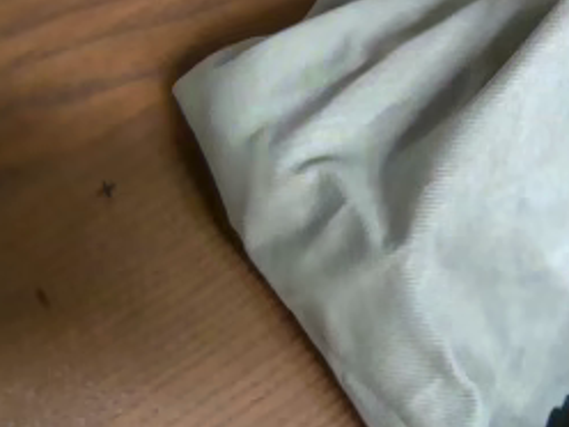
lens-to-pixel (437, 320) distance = 20.2 cm.
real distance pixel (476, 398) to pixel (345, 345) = 3.7 cm.
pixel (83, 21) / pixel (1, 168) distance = 5.8 cm.
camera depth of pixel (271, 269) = 21.5 cm.
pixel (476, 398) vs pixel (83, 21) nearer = Pixel (476, 398).
